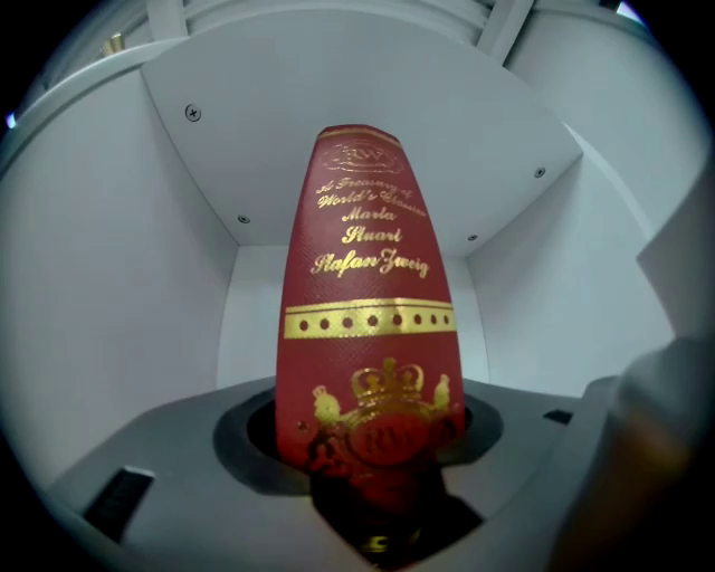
**Question:** which is deeper the spot at pixel <266, 389> or the spot at pixel <234, 413>
**Answer:** The spot at pixel <266, 389>.

**Question:** which is deeper the spot at pixel <459, 317> or the spot at pixel <321, 283>
**Answer:** The spot at pixel <459, 317>.

**Question:** which is deeper the spot at pixel <323, 279> or the spot at pixel <210, 200>
**Answer:** The spot at pixel <210, 200>.

**Question:** Estimate depth: the spot at pixel <486, 285>.
**Answer:** 234 mm.

**Question:** How far off is the spot at pixel <323, 279> from the spot at pixel <210, 200>?
**Answer:** 195 mm.

